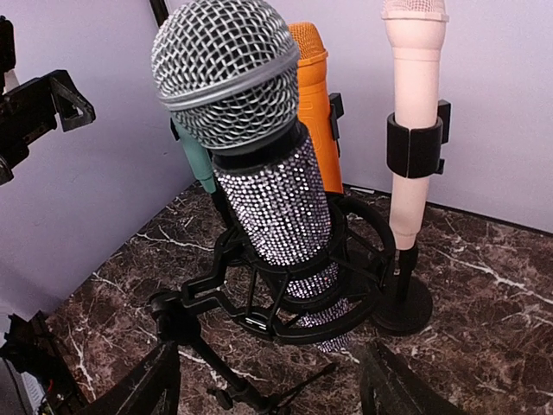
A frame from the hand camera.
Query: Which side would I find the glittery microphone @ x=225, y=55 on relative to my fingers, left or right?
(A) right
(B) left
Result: (B) left
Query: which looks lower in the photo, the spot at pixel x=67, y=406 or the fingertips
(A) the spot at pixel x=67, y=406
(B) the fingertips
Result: (A) the spot at pixel x=67, y=406
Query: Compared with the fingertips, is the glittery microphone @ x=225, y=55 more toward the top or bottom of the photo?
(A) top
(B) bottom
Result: (A) top
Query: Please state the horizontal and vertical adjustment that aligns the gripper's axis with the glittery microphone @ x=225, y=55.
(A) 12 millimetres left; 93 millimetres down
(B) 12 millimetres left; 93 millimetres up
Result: (B) 12 millimetres left; 93 millimetres up
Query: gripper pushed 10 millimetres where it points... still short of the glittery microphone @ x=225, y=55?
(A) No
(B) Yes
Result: (B) Yes
